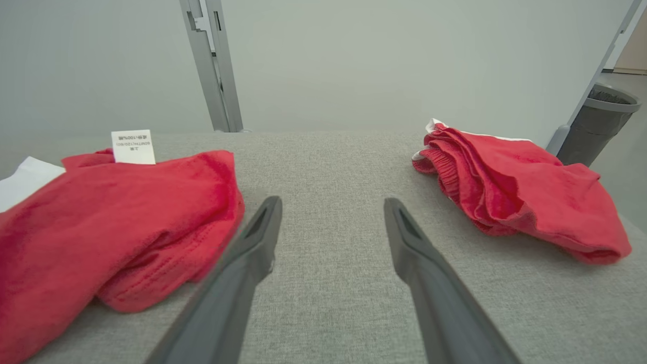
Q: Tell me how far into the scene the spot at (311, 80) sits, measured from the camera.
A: 24.3 inches
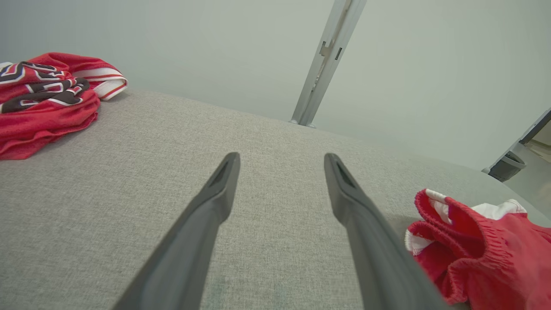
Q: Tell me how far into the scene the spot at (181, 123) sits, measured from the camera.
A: 12.0 inches
